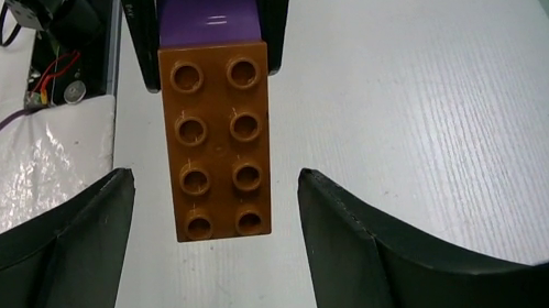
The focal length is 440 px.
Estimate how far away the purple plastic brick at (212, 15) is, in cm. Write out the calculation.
Actual size ≈ 3.1 cm
Opposite edges: (160, 19), (258, 13)
Size in the image = √((258 − 160)² + (19 − 13)²) = 98 px
Distance from the camera = focal length × actual size / size in the image = 440 × 3.1 / 98 = 13.9 cm
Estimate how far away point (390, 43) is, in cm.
41.0
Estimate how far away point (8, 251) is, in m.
0.08
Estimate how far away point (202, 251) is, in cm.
38.7
